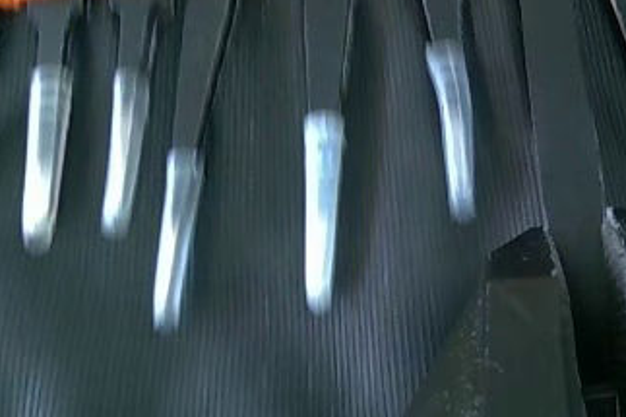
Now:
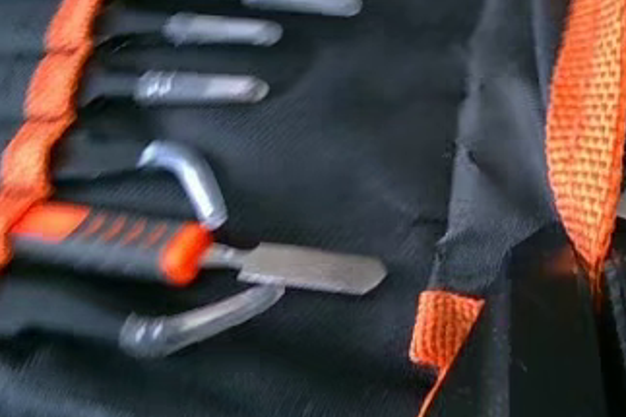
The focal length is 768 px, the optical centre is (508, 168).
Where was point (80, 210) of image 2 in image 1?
out of view
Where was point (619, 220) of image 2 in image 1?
on the gripper
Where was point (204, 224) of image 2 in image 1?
out of view
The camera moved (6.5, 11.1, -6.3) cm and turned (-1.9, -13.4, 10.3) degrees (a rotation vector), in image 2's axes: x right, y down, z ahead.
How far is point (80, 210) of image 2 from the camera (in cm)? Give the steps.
In image 1: out of view, so can't triangulate
Depth by eye ≈ 14.2 cm
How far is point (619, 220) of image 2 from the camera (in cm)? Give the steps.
In image 1: it moves with the camera, so can't triangulate
Depth by eye ≈ 8.9 cm
